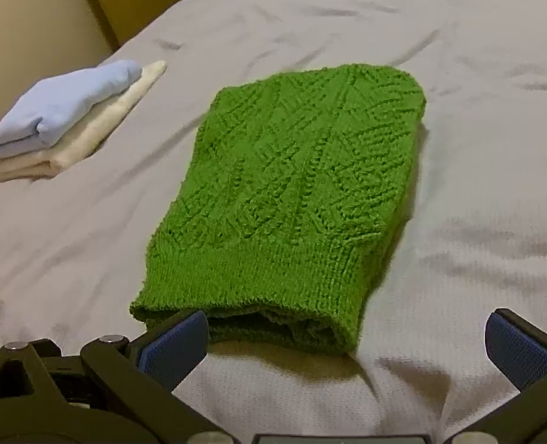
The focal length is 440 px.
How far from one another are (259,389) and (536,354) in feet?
0.620

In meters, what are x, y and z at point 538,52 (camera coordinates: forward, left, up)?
(0.433, -0.305, 0.203)

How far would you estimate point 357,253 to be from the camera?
0.887 ft

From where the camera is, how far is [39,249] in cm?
46.7

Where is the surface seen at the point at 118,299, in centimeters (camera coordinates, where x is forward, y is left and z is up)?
(35.3, 13.0, -6.3)

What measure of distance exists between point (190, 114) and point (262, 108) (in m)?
0.187

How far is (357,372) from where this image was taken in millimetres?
237

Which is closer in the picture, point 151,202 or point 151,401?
point 151,401

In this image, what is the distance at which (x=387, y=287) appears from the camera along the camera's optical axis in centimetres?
27.8

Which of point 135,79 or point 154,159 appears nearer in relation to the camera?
point 154,159

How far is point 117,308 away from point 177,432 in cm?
30.6

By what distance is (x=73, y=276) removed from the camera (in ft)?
1.329

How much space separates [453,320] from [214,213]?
194 millimetres

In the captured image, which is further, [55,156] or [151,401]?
[55,156]

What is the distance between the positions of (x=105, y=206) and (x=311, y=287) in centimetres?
30.4

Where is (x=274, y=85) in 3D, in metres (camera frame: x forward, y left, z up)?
(0.429, 0.001, 0.135)

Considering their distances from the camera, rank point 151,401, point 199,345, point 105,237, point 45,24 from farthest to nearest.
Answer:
point 45,24
point 105,237
point 199,345
point 151,401

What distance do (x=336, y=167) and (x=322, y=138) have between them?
40 mm

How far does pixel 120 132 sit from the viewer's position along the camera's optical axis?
2.120ft

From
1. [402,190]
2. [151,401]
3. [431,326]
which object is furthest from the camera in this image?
[402,190]

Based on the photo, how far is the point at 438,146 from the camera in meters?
0.375

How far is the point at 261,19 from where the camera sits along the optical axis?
755 millimetres

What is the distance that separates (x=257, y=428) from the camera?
0.240 m
